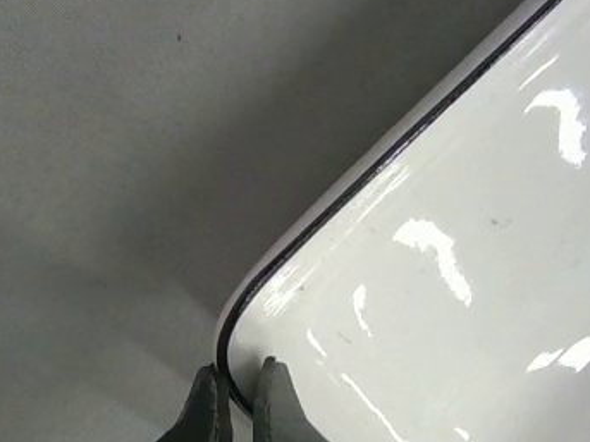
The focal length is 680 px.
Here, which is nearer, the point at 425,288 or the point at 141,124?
the point at 141,124

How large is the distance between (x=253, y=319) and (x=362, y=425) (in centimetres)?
5.9

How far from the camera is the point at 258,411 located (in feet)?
0.36

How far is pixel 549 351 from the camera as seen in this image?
0.23m

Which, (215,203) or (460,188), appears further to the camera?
(460,188)

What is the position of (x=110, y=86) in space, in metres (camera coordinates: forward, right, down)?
(0.141, -0.038, -0.028)

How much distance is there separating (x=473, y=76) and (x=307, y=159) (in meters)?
0.05

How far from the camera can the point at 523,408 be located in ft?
0.76

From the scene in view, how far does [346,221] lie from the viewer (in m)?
0.17

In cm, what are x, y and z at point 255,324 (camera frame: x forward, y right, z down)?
(16.4, -1.0, 2.5)

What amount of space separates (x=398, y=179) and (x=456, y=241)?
29mm

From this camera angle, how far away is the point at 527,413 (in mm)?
235

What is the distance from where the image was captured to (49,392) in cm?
15.8

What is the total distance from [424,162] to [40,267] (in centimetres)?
9.7

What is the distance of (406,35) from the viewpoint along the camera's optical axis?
0.17 metres

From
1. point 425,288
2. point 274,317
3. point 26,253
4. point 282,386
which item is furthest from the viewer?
point 425,288

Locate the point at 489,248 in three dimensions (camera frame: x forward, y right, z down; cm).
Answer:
(19.6, 5.5, 0.8)

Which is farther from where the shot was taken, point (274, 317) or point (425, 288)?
point (425, 288)

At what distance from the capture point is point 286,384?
0.12 metres

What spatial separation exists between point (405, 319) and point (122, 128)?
0.10 m

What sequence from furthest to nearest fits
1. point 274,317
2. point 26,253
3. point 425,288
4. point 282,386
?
1. point 425,288
2. point 274,317
3. point 26,253
4. point 282,386

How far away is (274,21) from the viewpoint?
5.98 inches

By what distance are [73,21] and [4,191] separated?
0.122 feet
